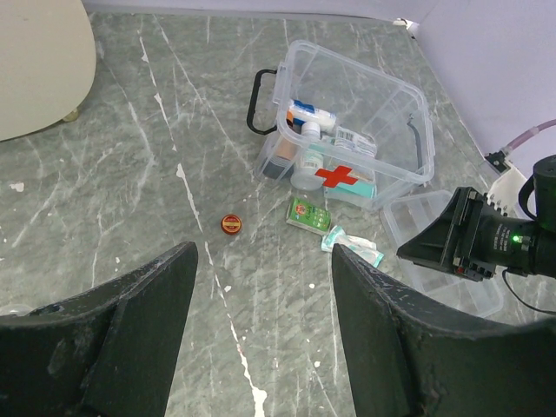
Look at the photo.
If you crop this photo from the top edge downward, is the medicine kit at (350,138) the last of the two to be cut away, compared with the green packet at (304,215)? no
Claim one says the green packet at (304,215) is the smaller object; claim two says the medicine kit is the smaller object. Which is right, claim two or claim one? claim one
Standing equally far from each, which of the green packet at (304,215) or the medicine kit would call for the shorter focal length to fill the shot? the medicine kit
